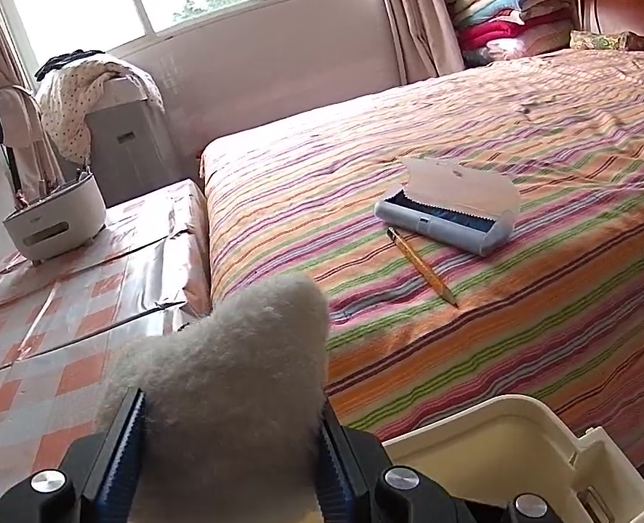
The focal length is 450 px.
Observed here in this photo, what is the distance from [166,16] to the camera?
2.33m

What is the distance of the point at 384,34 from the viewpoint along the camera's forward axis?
264.0 cm

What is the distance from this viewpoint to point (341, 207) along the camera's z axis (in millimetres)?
559

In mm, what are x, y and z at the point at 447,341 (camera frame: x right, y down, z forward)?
(92, 55, 311)

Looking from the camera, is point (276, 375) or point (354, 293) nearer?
point (276, 375)

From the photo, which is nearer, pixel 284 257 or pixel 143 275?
pixel 284 257

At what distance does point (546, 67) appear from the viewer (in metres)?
1.32

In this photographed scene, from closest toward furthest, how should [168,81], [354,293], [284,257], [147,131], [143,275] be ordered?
[354,293] < [284,257] < [143,275] < [147,131] < [168,81]

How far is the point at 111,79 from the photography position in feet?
6.09

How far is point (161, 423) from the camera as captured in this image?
0.328ft

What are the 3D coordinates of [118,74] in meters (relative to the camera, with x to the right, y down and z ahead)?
(-0.954, -0.943, 1.896)

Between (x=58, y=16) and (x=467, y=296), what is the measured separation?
2.88 meters

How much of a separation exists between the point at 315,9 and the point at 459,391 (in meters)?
2.76

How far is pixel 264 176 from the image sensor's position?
2.738 ft

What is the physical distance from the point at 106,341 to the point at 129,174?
184.8 cm

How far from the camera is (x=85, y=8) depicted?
2.14 meters

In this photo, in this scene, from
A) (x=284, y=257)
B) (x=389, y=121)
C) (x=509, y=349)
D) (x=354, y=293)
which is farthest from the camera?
(x=389, y=121)

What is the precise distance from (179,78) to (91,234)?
2.00 meters

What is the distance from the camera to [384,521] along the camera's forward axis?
0.236ft

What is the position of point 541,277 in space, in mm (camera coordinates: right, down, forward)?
(182, 11, 336)

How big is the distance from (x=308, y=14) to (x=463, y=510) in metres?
2.91

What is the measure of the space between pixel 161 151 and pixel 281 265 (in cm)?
188.5

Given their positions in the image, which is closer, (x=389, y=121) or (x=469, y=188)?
(x=469, y=188)
